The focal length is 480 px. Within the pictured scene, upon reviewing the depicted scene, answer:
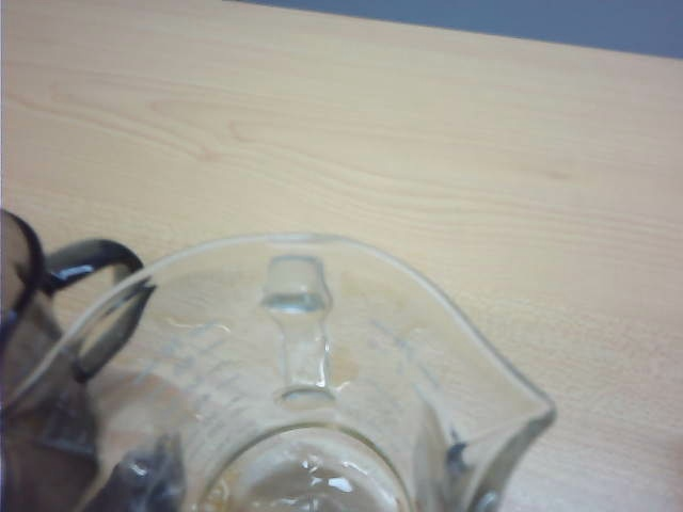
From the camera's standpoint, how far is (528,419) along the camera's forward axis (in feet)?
0.453

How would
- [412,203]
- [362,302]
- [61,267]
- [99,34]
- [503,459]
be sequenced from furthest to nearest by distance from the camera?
[99,34] > [412,203] > [362,302] > [503,459] > [61,267]

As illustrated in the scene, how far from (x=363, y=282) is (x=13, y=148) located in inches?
7.25

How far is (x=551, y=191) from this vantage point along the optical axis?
0.735 feet

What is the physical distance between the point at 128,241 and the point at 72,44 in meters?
0.223

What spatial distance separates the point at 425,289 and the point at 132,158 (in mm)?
152

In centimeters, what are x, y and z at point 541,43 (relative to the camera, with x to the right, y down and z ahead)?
(14.8, -16.2, 37.3)

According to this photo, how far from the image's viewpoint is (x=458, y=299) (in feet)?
0.563

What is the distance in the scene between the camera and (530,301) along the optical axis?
17.2 centimetres

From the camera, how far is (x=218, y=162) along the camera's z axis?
230 millimetres

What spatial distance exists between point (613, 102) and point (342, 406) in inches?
10.44

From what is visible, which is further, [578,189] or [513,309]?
[578,189]

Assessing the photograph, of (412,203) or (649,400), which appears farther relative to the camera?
(412,203)

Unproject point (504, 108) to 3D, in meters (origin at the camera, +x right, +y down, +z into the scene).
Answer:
(0.092, -0.086, 0.286)

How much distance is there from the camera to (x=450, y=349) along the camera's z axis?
0.157m

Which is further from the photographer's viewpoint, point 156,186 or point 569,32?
point 569,32

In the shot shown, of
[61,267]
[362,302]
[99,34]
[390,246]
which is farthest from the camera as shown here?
[99,34]

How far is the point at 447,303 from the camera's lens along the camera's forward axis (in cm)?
16.8

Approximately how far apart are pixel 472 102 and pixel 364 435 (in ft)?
0.725

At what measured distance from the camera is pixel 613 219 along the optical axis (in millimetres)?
211

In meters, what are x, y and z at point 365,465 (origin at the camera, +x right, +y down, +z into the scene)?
(0.005, 0.056, 0.128)

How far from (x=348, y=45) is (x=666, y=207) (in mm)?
234

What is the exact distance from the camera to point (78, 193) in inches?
8.15
